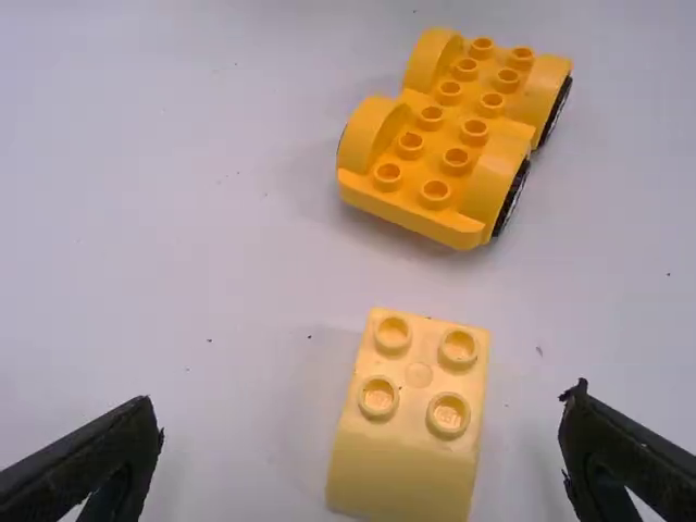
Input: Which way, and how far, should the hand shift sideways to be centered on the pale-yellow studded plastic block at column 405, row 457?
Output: right by 1 centimetre
